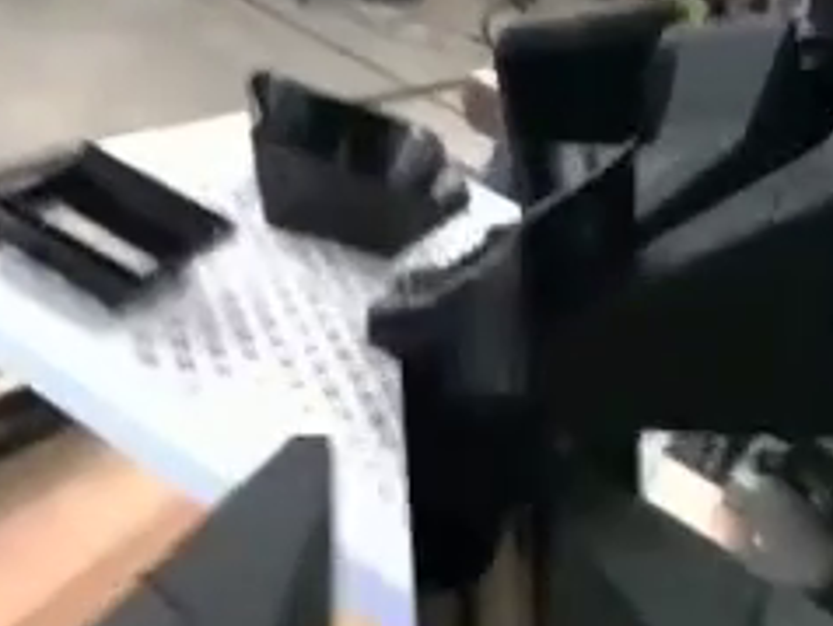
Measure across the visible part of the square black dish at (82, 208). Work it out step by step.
Actual size ≈ 6.1 cm
Opposite edges: (7, 173), (181, 270)
Size in pixels = √((181 - 7)² + (270 - 173)²) = 199 px
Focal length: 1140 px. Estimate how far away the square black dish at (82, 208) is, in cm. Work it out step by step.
Depth = focal length · actual size / size in pixels = 1140 · 6.1 / 199 = 34.9 cm
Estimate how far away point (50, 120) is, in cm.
300.9
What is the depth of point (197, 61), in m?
3.97
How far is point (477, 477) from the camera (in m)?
0.11
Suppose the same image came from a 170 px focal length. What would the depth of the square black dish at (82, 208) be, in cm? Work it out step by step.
Depth = focal length · actual size / size in pixels = 170 · 6.1 / 199 = 5.2 cm
